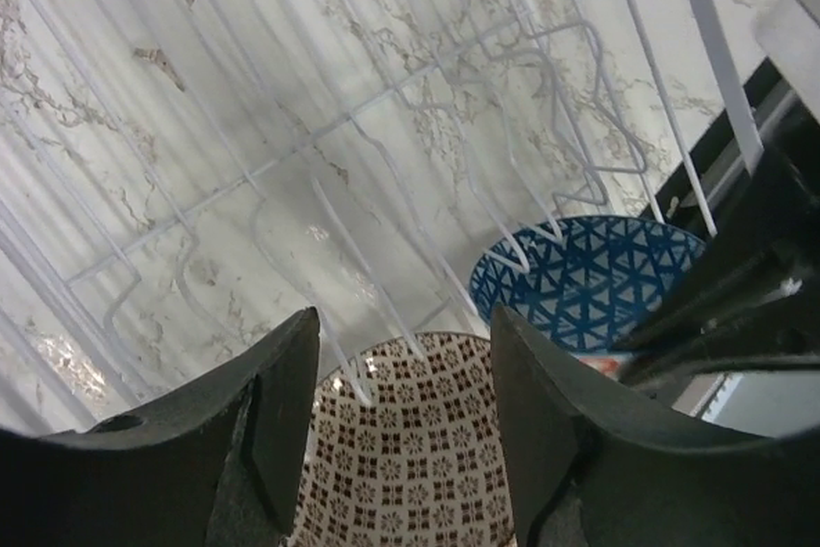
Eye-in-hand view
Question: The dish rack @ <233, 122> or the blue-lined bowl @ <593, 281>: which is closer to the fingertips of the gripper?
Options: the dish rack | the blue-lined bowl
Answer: the dish rack

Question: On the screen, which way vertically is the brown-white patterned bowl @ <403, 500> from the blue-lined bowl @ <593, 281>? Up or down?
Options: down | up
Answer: down

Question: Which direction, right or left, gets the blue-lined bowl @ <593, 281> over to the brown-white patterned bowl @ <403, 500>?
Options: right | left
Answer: left

